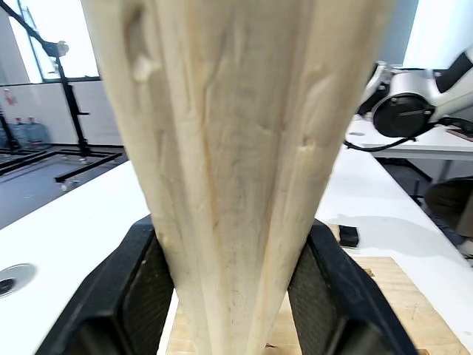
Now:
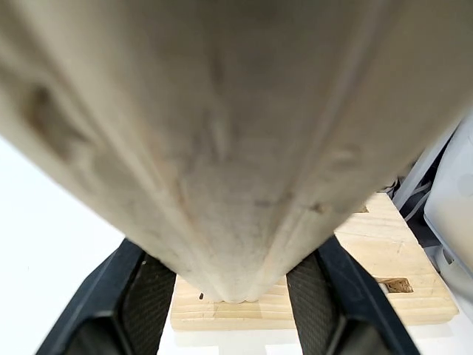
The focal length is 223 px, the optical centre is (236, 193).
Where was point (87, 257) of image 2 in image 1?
hidden
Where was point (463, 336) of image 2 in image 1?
out of view
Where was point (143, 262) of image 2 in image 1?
on the gripper
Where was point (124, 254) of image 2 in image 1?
on the gripper
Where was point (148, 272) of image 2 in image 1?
on the gripper
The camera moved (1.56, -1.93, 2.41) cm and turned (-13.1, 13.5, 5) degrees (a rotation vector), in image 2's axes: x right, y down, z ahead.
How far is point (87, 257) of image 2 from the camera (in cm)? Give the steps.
Match in image 1: hidden, so can't triangulate
Depth by eye ≈ 24.0 cm
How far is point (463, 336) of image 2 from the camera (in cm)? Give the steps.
Match in image 1: out of view, so can't triangulate
Depth by eye ≈ 19.9 cm
